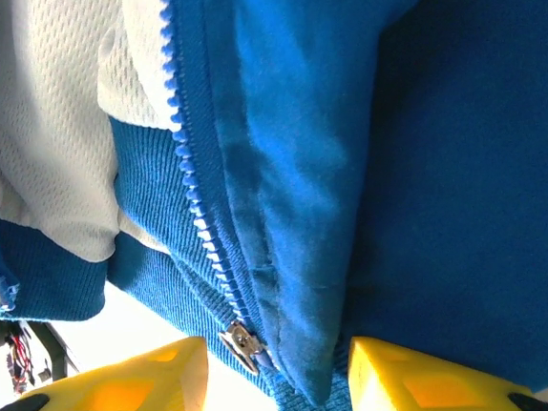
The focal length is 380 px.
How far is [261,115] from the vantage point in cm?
7.3

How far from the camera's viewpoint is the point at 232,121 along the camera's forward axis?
0.078m

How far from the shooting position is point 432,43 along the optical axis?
0.068m

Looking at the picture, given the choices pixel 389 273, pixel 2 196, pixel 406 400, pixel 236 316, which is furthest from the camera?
pixel 2 196

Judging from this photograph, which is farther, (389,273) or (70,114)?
(70,114)

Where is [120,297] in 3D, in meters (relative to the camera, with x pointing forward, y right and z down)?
(0.213, -0.087, 0.053)

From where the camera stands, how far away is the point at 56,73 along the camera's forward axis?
0.115m

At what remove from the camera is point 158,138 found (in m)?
0.112

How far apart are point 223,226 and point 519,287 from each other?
0.064 m

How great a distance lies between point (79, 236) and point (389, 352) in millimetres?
136

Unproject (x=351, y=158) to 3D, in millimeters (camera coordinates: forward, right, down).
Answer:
(68, 14, -8)

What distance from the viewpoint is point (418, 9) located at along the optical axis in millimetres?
67

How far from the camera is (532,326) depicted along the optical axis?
7.1 cm

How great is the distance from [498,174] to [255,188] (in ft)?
0.157

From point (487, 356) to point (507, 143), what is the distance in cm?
4.4

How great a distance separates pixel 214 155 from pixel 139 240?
9.3 cm

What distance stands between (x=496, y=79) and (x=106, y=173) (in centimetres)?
12.6

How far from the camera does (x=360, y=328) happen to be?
94 millimetres

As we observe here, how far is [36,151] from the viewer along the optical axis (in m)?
0.136

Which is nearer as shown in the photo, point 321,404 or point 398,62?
point 398,62

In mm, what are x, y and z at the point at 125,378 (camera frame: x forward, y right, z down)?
(70, -28, 33)

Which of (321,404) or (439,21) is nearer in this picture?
(439,21)

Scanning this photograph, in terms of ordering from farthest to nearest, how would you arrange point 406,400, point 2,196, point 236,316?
point 2,196, point 236,316, point 406,400
